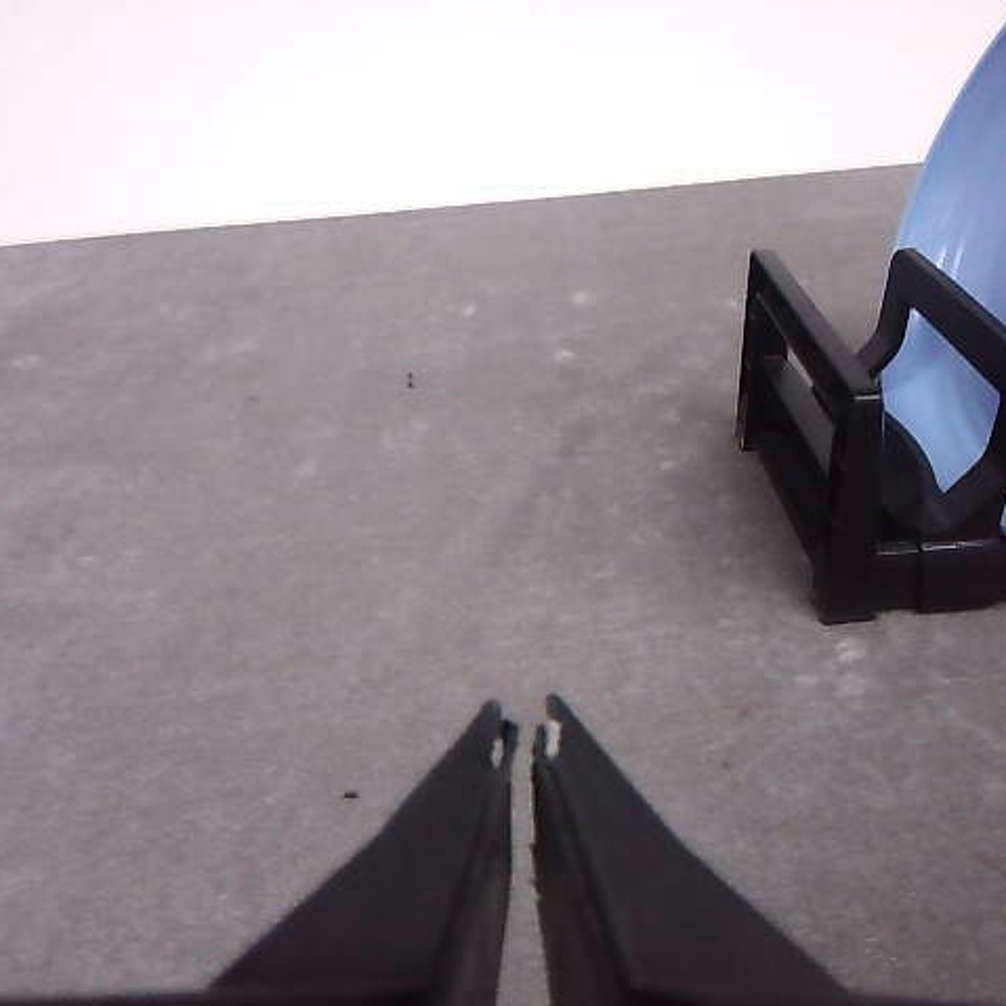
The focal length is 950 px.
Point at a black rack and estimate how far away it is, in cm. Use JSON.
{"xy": [889, 540], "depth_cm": 30.0}
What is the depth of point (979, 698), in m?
0.271
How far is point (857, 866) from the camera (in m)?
0.230
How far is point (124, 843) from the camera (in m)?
0.252
